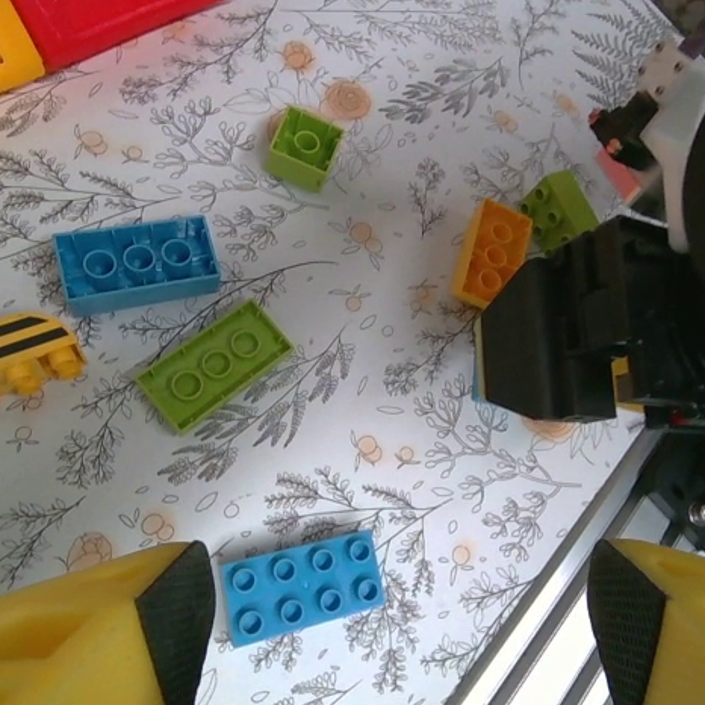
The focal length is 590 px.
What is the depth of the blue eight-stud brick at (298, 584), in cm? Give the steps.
Physical span ≈ 3.1 cm
Endpoints: (290, 548), (309, 626)
Apparent span = √((309 - 290)² + (626 - 548)²) = 80 px
Depth = focal length · physical span / apparent span = 590 · 3.1 / 80 = 22.9 cm
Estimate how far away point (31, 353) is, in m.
0.221
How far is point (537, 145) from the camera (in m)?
0.387
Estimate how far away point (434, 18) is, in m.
0.393
